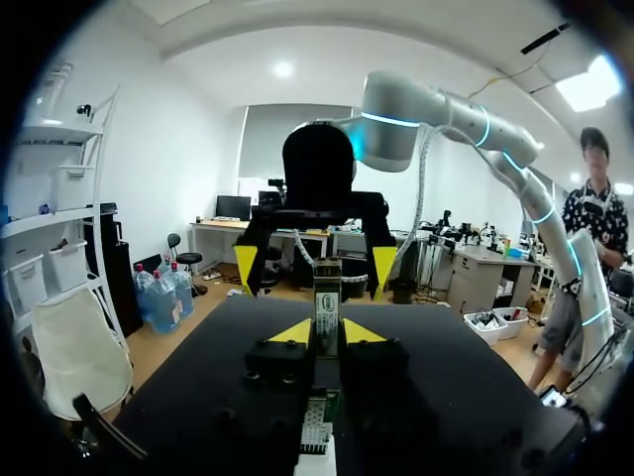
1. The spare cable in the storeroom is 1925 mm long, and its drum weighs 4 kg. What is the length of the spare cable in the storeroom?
The spare cable in the storeroom is 1925 mm long.
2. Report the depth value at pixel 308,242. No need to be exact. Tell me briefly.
Pixel 308,242 sits about 239 cm away.
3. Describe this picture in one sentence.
A wide-angle view of a bright lab or workshop shows black gripper fingers with yellow tips above a black table, a silver robot arm with glowing blue bands, and a person in a cap standing on the right.
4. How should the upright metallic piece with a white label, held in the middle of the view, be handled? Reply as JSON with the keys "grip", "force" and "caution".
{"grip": "hold it by its two opposite sides", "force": "light but steady", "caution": "keep it upright and avoid scraping the label or knocking its ends"}
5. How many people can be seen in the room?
One person
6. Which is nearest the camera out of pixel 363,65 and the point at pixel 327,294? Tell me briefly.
The point at pixel 327,294, it seems.
